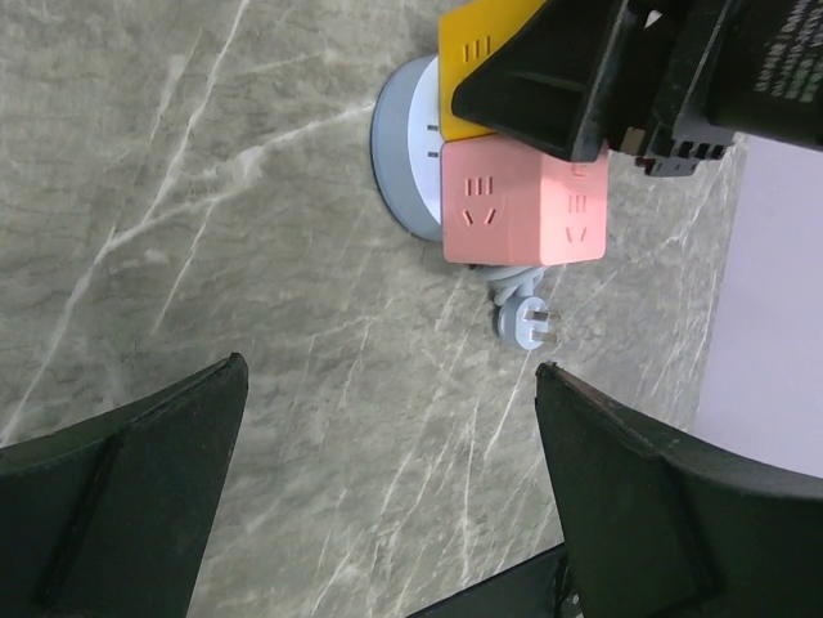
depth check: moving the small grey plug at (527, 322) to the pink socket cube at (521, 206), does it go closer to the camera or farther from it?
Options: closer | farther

closer

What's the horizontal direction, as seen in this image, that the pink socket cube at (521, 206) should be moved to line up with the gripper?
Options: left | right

left

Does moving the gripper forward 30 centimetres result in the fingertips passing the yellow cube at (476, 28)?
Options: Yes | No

Yes

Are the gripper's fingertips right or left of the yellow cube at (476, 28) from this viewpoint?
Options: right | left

left

